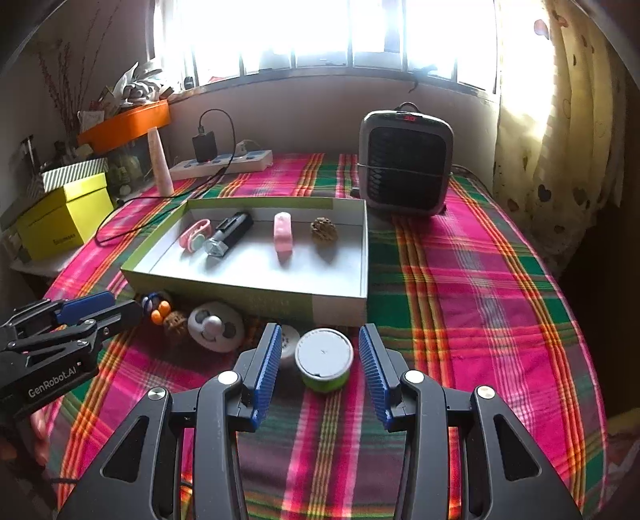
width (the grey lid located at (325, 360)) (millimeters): 34
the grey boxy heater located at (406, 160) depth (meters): 0.255
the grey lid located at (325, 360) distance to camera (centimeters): 13.5
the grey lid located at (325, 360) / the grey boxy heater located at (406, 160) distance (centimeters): 23.7
